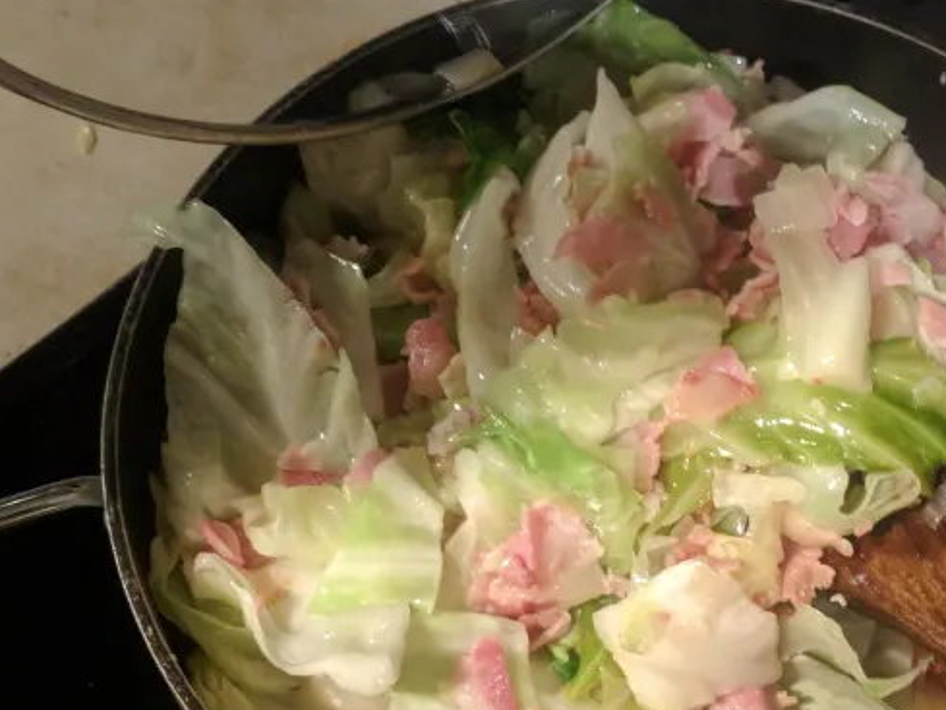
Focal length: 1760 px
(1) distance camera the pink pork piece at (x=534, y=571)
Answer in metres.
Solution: 0.480
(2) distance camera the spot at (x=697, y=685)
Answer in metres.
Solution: 0.462
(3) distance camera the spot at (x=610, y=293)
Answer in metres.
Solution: 0.514
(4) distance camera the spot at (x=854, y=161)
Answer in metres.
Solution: 0.557
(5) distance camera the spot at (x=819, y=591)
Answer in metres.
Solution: 0.489
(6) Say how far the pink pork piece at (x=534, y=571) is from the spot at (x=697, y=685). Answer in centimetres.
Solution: 5.6
